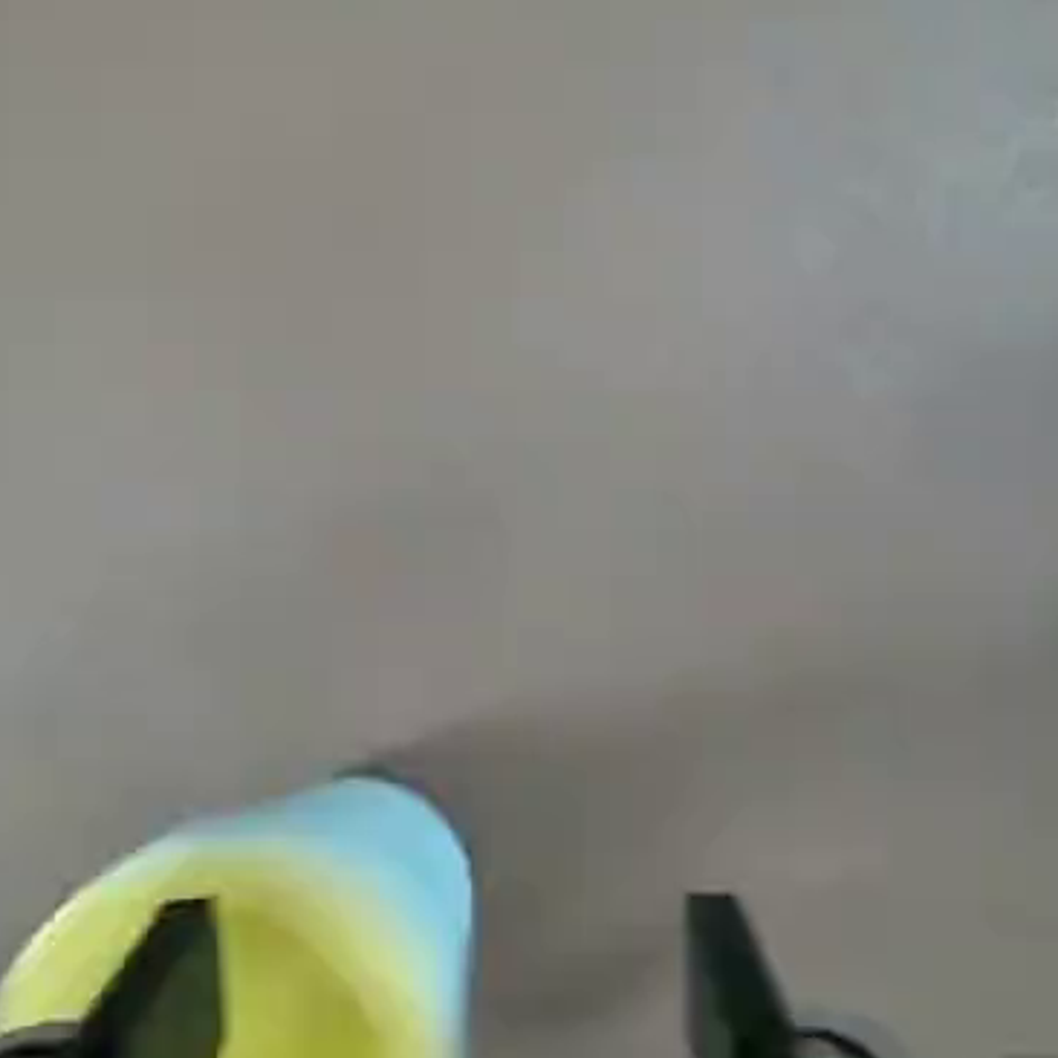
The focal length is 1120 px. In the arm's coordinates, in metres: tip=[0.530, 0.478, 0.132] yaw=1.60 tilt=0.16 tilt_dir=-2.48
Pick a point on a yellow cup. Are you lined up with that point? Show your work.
Yellow cup: pixel (252, 1047)
Spot straight below the gripper: (536, 760)
Gap right in the picture ≈ -0.034 m
Gap up in the picture ≈ -0.024 m
Picture right, in the arm's axes = (cos(yaw), sin(yaw)) = (cos(1.60), sin(1.60)) = (-0.029, 1.000)
Picture up, in the arm's axes = (-sin(yaw), cos(yaw)) = (-1.000, -0.029)
Move = gap right × picture right + gap up × picture up = -0.034 × (-0.029, 1.000) + (-0.024) × (-1.000, -0.029) = (0.025, -0.033) m
Target = tip + move = (0.530, 0.478) + (0.025, -0.033) = (0.555, 0.445) m
Length of the move = √(0.025² + (-0.033)²) = 0.041 m
Lined up (within 0.02 m)? 0.041 ≥ 0.02, so no
